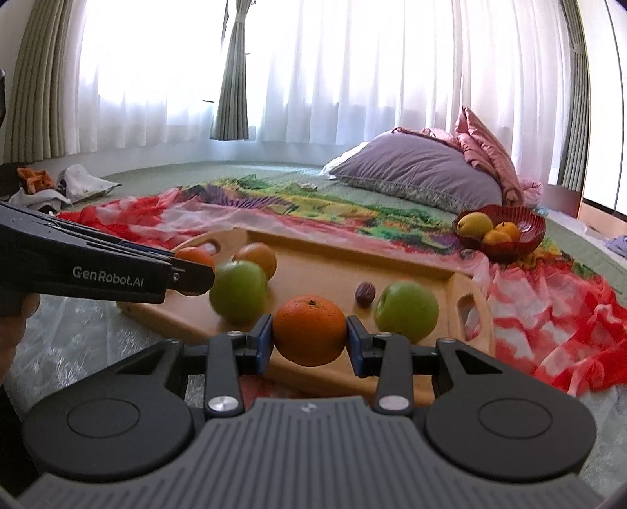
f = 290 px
**Question:** Which object has the greater depth, the point at 329,254 or the large green apple at 238,291? Tell me briefly.
**Answer:** That would be the point at 329,254.

**Question:** How far does the camera sit from the point at 328,297? Tell me briefly.
**Answer:** Close to 32.1 cm.

**Question:** camera to the point at 539,320 distance pls
Tell me briefly.
**Answer:** Estimated at 27.7 cm.

**Question:** Is the point at 149,309 nearer the camera than the point at 301,172 is?
**Answer:** yep

**Question:** Is the point at 93,221 nearer the camera than the point at 332,197, or is it the reverse? Tell me briefly.
**Answer:** I'd say the point at 93,221.

